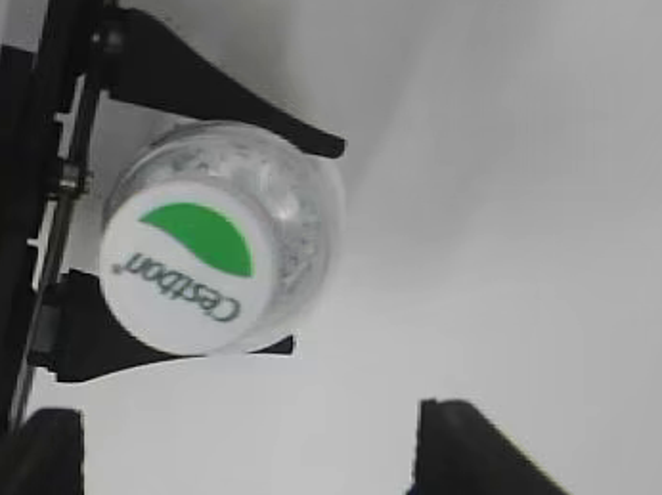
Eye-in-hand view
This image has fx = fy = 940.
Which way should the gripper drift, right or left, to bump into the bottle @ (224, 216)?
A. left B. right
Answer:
A
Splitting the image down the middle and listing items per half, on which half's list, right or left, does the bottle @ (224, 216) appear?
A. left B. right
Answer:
A
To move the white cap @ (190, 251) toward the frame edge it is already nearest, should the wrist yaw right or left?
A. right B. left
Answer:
A
